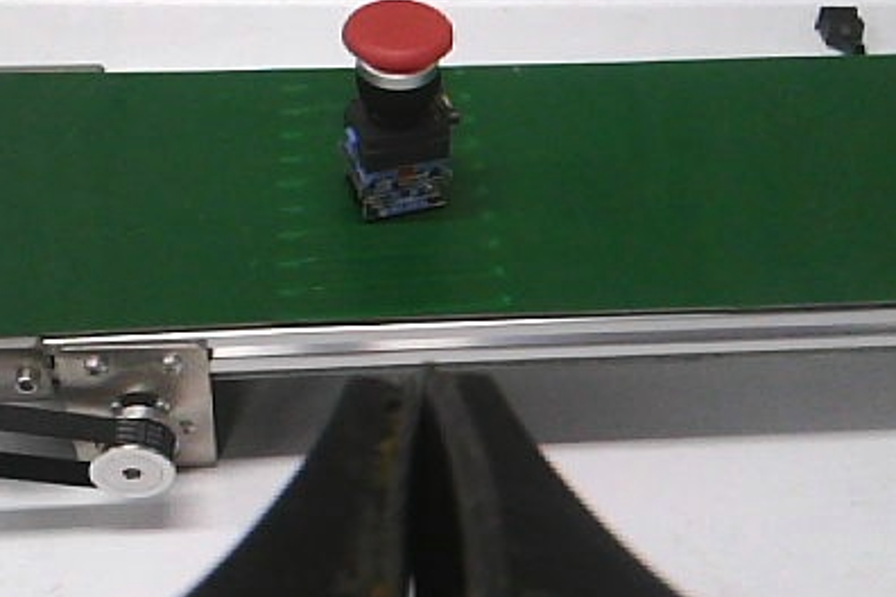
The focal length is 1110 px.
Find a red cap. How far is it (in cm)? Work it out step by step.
Location: (399, 35)
Edge pixels: (342, 37), (451, 37)
Size in the image = 451 − 342 = 109 px
Real size ≈ 3.7 cm
Depth = focal length × real size ÷ size in the image = 1110 × 3.7 ÷ 109 = 37.7 cm
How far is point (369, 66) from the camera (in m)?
0.372
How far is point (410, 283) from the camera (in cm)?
38.7
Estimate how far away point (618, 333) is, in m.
0.381
